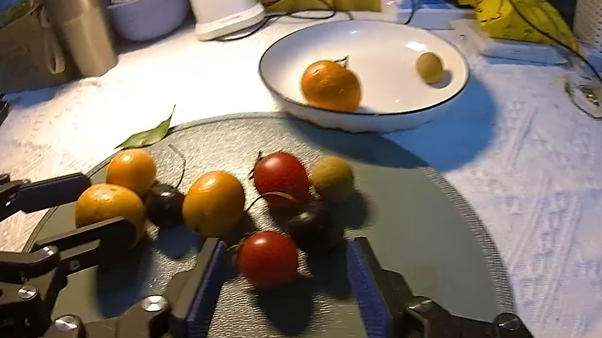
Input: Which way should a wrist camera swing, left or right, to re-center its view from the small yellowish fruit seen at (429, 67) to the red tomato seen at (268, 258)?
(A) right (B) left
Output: B
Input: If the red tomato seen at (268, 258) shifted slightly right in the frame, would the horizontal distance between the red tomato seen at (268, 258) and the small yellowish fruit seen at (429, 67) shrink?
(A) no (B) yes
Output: B
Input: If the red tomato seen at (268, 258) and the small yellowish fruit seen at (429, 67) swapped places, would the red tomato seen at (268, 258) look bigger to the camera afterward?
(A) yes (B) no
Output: B
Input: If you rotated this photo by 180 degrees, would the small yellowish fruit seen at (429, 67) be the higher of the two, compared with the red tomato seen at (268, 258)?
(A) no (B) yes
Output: A
